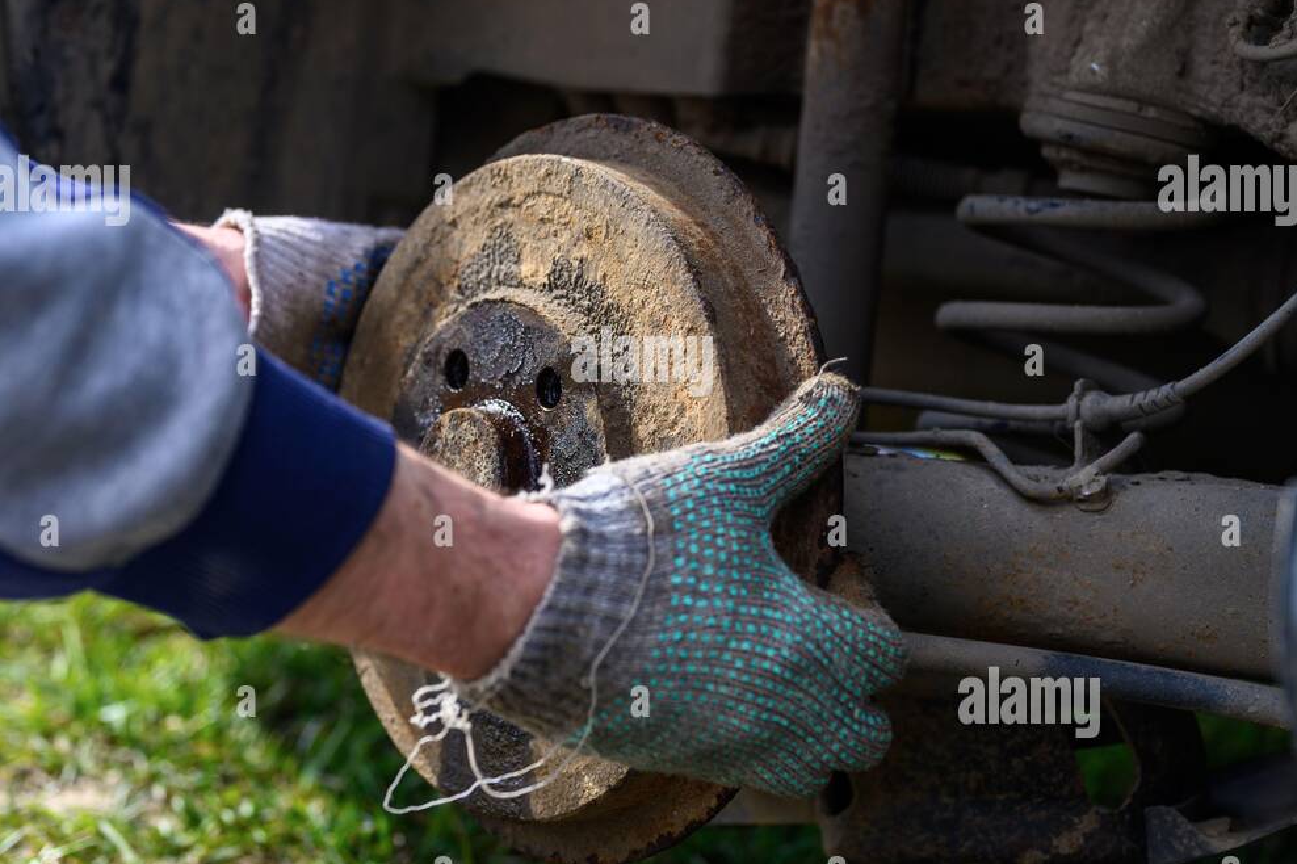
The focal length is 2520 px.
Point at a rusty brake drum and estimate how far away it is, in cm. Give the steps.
Location: (578, 395)
Edges: (546, 856), (603, 114)
Size in the image = sqrt((603 - 546)^2 + (856 - 114)^2) = 744 px
Physical size ≈ 25.6 cm
Depth = focal length * physical size / size in the image = 2520 * 25.6 / 744 = 86.7 cm
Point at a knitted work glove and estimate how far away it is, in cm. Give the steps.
Location: (704, 616)
Edges: (601, 753), (857, 398)
Size in the image = sqrt((857 - 601)^2 + (753 - 398)^2) = 438 px
Physical size ≈ 13.2 cm
Depth = focal length * physical size / size in the image = 2520 * 13.2 / 438 = 75.9 cm
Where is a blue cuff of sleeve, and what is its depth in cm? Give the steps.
Location: (268, 512)
Edges: (176, 617), (357, 412)
Size in the image = sqrt((357 - 176)^2 + (617 - 412)^2) = 273 px
Physical size ≈ 7.5 cm
Depth = focal length * physical size / size in the image = 2520 * 7.5 / 273 = 69.2 cm
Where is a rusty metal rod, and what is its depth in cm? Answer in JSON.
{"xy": [851, 101], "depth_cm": 92.1}
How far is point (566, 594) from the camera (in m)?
0.73
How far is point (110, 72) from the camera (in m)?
1.02
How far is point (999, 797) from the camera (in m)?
0.90
